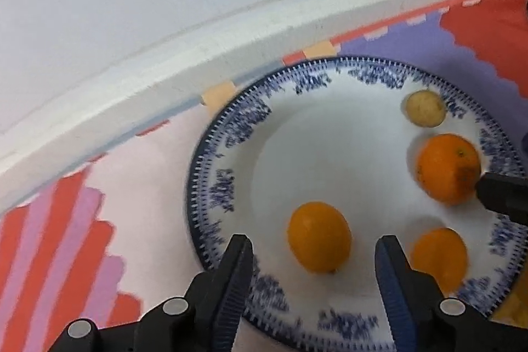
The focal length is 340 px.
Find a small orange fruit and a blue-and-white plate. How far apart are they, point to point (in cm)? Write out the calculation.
Small orange fruit: at (318, 235), depth: about 16.2 cm
Blue-and-white plate: at (324, 131), depth: about 23.3 cm
Difference in the image plane: about 5.7 cm
Depth difference = 23.3 - 16.2 = 7.1 cm
Distance = sqrt(difference in the image plane^2 + depth difference^2) = sqrt(5.7^2 + 7.1^2) = 9.1 cm
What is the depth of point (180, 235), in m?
0.190
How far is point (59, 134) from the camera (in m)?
0.186
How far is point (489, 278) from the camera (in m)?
0.163
